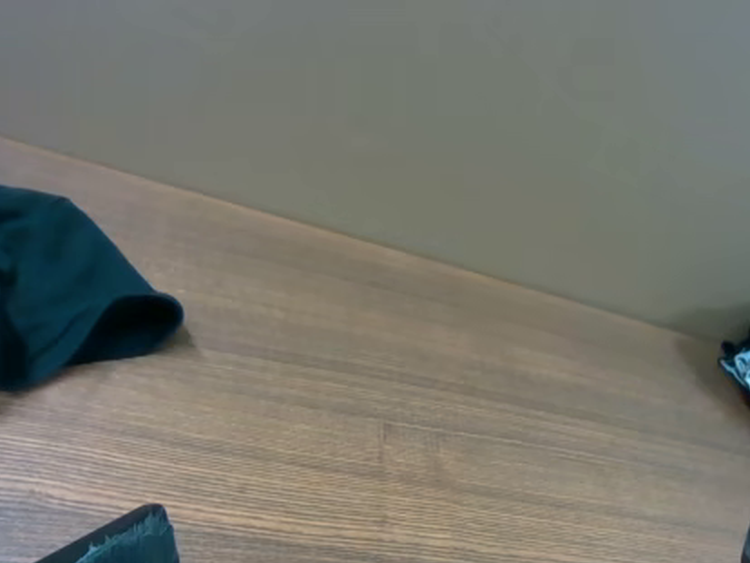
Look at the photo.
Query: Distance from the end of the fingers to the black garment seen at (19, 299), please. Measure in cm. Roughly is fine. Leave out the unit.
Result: 37
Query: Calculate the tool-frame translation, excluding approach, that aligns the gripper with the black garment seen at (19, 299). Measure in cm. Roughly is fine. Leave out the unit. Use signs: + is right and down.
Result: (-27, 7)
